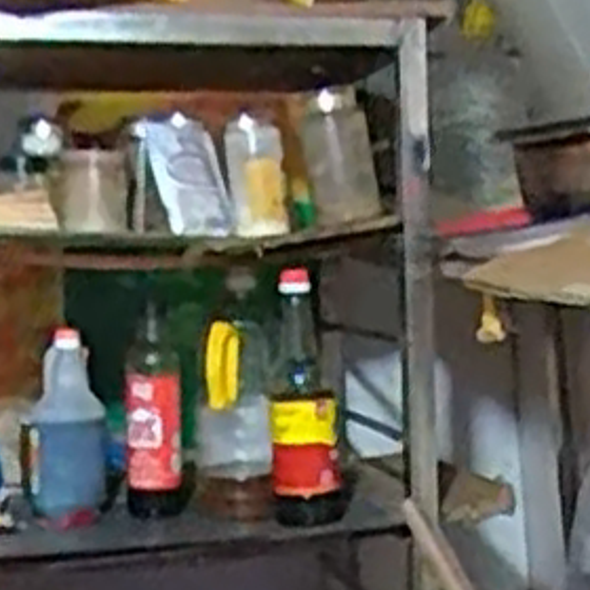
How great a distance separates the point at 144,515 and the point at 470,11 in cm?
93.1

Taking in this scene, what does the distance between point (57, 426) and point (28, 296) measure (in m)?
0.41

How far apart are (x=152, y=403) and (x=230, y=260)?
19.3 cm

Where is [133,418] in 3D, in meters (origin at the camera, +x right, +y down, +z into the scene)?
(-0.185, 0.141, 1.583)

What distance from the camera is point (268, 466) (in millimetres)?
1547

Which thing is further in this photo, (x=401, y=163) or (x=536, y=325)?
(x=536, y=325)

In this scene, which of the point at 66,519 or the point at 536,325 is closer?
the point at 66,519

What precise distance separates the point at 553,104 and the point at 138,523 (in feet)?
2.90

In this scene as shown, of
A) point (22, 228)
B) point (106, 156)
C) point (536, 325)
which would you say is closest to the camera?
point (22, 228)

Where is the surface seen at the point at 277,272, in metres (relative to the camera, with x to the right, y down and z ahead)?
(-0.020, -0.025, 1.536)

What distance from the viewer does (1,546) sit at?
1.49 metres

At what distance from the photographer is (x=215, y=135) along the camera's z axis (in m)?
1.62

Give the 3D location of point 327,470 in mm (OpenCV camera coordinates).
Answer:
(36, 192, 1505)

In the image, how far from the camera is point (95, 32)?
1.42 metres

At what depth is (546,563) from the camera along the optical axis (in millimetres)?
2012

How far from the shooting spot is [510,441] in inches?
79.92

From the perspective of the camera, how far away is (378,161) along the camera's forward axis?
160.6 cm

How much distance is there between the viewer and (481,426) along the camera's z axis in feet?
6.69

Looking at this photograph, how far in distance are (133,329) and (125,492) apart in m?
0.19

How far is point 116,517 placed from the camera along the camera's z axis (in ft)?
5.15

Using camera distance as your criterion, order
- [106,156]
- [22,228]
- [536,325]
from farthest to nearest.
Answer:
[536,325]
[106,156]
[22,228]

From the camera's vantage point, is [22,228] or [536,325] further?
[536,325]

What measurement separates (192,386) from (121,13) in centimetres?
44.7
